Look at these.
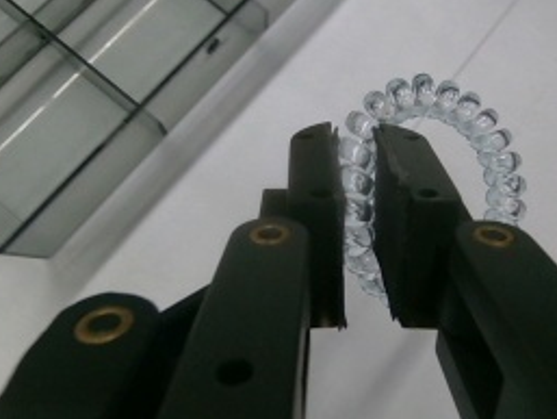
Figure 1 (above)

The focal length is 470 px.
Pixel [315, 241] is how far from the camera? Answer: Approximately 8.8cm.
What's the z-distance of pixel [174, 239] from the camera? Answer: Approximately 18.6cm.
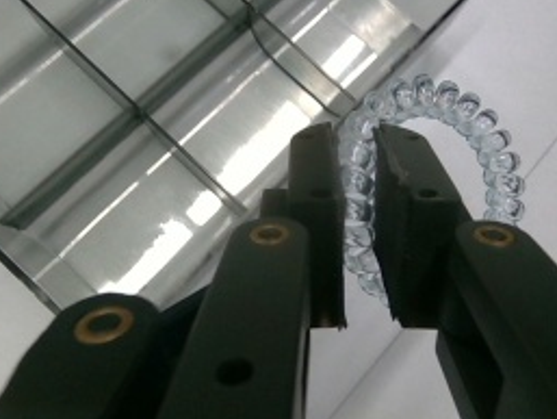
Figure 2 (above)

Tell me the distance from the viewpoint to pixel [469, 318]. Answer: Approximately 7.6cm.
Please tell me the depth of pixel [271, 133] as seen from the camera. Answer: Approximately 19.9cm.
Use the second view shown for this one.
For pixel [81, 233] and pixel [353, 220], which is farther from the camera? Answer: Pixel [81, 233].
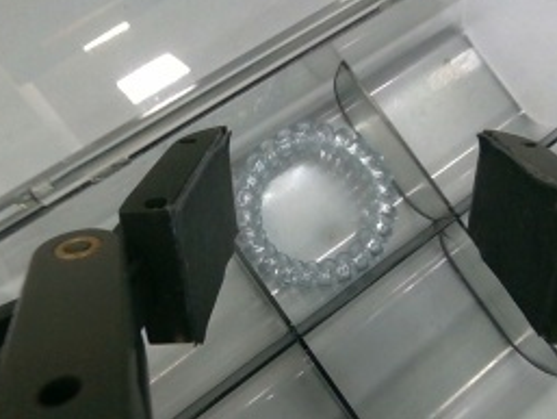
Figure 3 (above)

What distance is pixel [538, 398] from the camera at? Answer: Approximately 15.2cm.
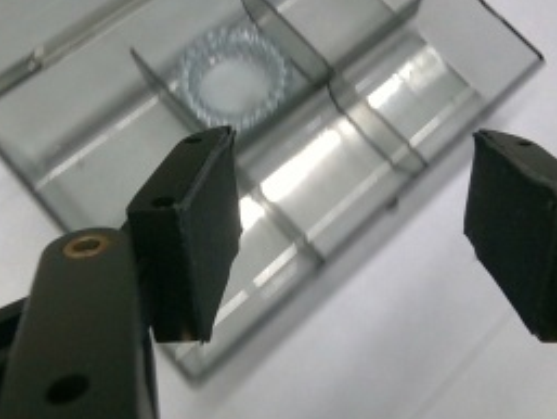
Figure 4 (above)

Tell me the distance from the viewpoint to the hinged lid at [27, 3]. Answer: Approximately 23.2cm.
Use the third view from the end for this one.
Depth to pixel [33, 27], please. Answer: Approximately 20.2cm.
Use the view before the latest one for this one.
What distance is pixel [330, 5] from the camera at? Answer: Approximately 17.1cm.
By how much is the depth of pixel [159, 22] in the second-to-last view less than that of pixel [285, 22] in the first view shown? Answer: 3.6cm.
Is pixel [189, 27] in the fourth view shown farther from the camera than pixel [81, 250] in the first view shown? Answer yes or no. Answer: Yes.
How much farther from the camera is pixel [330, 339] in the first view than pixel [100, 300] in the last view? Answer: 11.3cm.
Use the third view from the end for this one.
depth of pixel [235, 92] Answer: Approximately 20.1cm.
